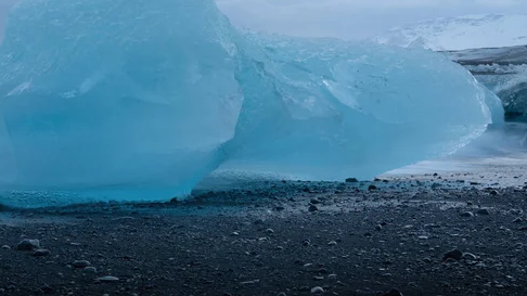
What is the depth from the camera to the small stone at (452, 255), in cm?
351.4
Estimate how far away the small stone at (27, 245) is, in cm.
367.2
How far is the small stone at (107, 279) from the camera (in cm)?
306.4
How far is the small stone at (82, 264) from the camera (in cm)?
331.8
